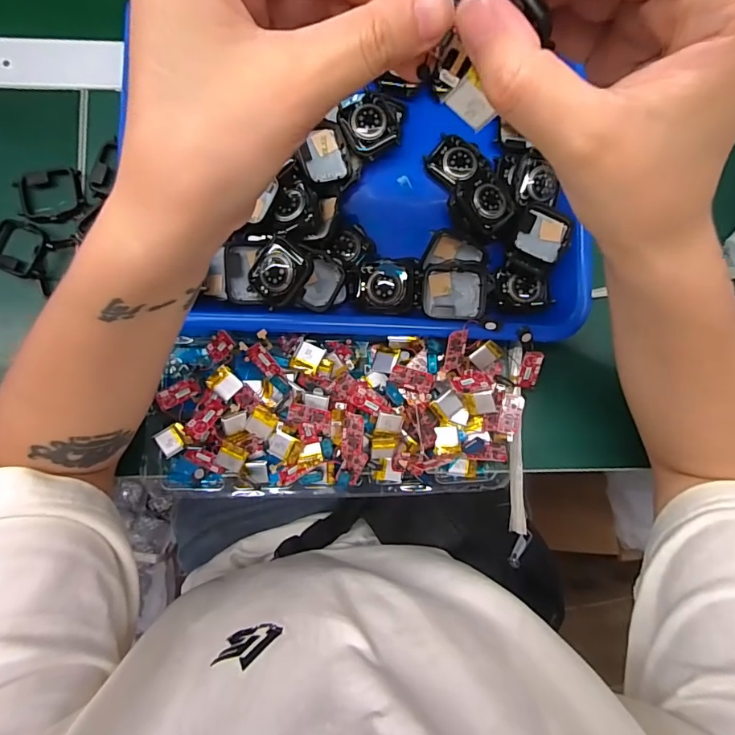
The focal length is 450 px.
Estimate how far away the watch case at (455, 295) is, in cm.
31.0
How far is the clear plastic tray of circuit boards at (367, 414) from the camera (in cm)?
32.1
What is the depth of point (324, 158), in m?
0.312
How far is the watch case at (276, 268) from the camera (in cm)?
30.1
